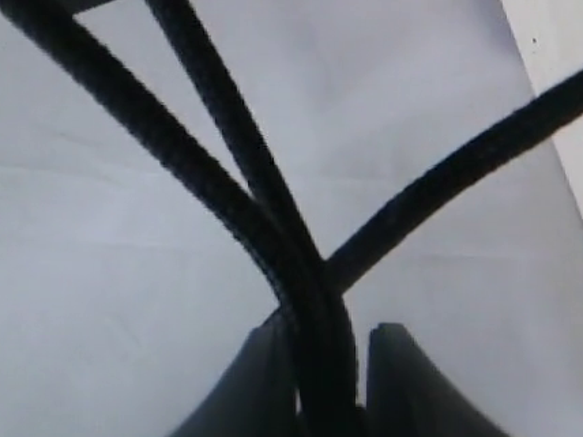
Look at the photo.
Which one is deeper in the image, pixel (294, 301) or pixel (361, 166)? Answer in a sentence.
Of pixel (361, 166) and pixel (294, 301), the camera is farther from pixel (361, 166).
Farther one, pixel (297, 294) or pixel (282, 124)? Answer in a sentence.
Of pixel (297, 294) and pixel (282, 124), the more distant from the viewpoint is pixel (282, 124).
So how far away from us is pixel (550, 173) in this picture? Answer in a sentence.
The depth of pixel (550, 173) is 14.7 inches.
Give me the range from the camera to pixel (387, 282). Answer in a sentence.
Pixel (387, 282) has a depth from the camera of 14.5 inches.
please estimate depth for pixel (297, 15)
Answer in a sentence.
Looking through the camera, pixel (297, 15) is about 14.3 inches away.
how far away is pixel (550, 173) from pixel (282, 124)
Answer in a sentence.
In the real scene, pixel (282, 124) and pixel (550, 173) are separated by 6.1 inches, point to point.
